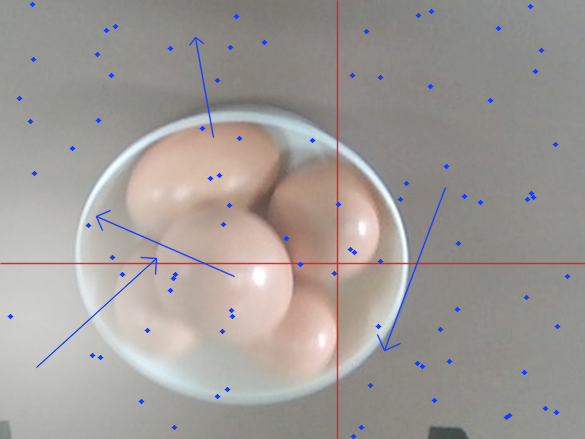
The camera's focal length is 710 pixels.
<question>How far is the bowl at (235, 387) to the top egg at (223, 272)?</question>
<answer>0.072 m</answer>
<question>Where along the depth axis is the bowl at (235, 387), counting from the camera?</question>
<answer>0.281 m</answer>
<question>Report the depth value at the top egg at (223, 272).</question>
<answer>0.227 m</answer>
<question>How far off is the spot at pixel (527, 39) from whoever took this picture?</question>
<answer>0.263 m</answer>
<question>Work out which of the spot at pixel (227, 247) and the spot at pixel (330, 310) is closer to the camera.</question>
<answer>The spot at pixel (227, 247)</answer>
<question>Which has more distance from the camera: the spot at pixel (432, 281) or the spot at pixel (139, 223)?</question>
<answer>The spot at pixel (432, 281)</answer>
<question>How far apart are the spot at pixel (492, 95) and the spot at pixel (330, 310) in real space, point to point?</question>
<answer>0.104 m</answer>
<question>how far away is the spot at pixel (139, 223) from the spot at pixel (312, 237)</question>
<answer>0.062 m</answer>
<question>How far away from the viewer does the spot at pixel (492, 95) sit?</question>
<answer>0.272 m</answer>
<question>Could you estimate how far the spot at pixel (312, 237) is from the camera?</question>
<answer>0.247 m</answer>
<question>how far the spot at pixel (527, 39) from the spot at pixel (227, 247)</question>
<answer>0.138 m</answer>
